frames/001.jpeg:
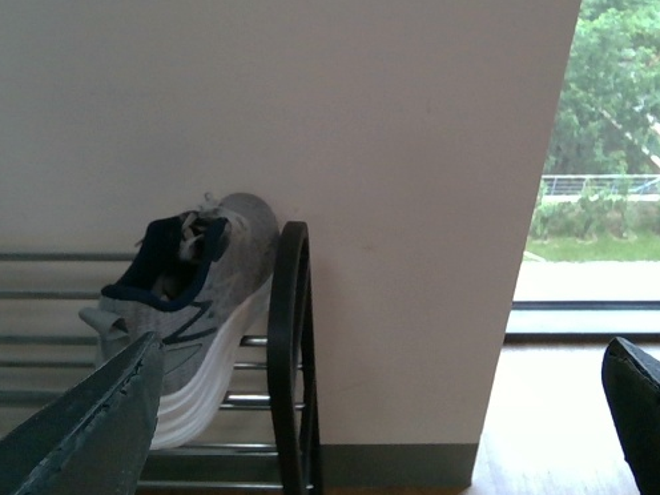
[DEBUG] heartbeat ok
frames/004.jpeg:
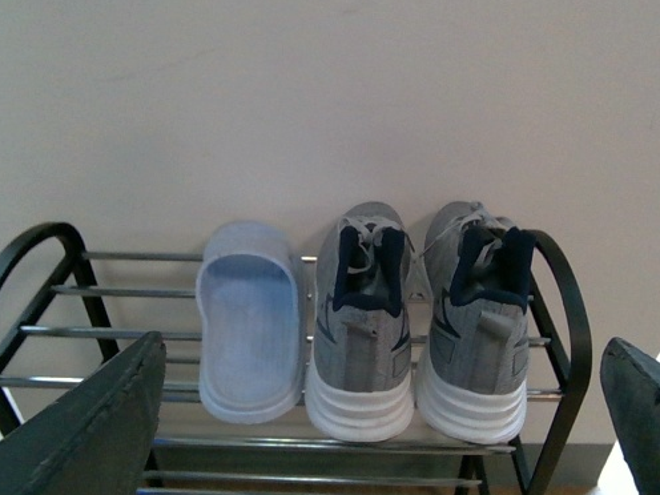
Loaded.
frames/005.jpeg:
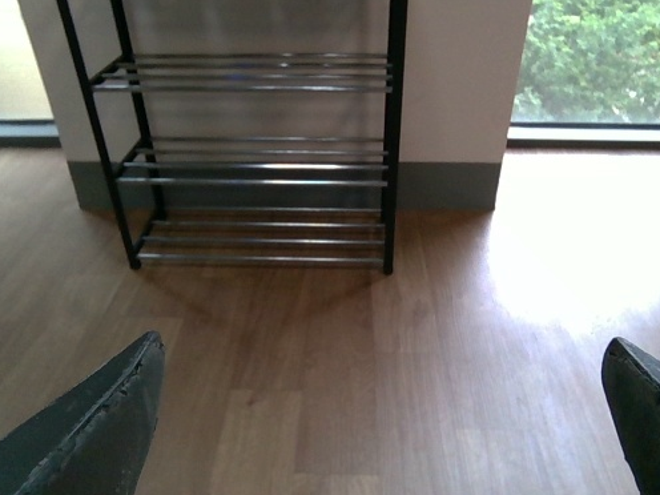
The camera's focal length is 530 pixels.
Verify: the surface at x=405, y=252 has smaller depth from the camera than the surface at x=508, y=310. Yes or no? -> No
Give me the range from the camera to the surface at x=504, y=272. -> Around 95.2 cm
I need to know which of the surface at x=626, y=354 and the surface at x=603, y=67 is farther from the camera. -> The surface at x=603, y=67
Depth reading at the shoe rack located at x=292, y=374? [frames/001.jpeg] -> Around 41.1 cm
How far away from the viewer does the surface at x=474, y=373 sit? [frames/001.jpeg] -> Around 68.9 cm
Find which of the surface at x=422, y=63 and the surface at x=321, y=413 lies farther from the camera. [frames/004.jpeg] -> The surface at x=422, y=63
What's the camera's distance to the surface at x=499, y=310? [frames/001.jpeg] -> Around 62.6 cm
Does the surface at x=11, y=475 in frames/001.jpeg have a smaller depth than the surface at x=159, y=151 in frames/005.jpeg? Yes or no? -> Yes
